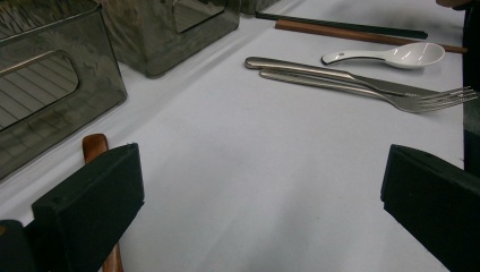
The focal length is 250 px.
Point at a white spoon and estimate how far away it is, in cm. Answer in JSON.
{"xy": [417, 54], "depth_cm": 27.7}
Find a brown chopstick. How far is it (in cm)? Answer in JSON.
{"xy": [284, 25], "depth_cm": 32.5}
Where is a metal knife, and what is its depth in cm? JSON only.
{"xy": [385, 87], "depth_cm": 24.8}
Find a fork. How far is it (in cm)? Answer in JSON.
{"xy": [434, 102], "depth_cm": 23.4}
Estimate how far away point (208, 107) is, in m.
0.217
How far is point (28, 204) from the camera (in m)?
0.147
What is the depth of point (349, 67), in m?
0.276
